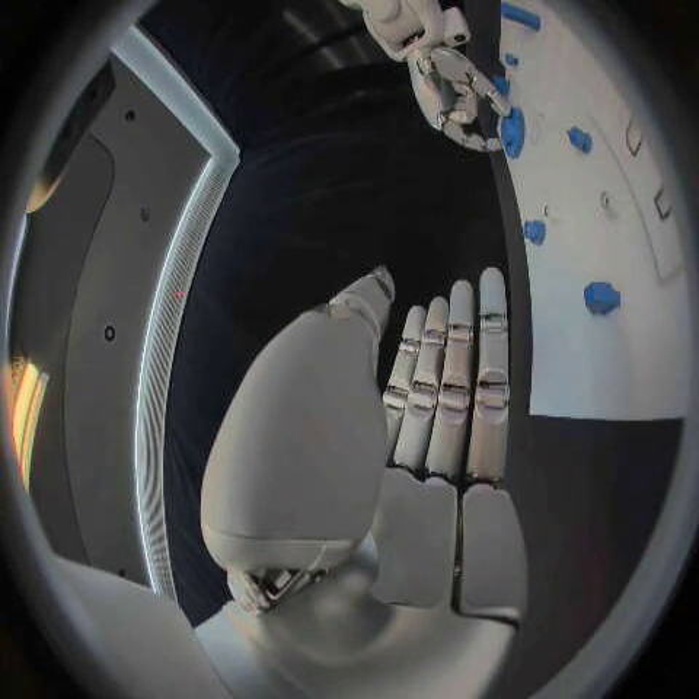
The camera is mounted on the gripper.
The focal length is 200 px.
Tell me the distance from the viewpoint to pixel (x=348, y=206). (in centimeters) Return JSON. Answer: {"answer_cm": 70.9}
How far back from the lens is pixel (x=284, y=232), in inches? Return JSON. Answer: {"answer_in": 32.1}
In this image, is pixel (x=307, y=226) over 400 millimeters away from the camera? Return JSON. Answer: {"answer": true}
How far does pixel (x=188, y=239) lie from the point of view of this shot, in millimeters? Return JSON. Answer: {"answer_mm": 1051}
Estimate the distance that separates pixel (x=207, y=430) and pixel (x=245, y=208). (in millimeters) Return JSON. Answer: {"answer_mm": 1041}
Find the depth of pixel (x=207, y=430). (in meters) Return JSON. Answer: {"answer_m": 0.787}
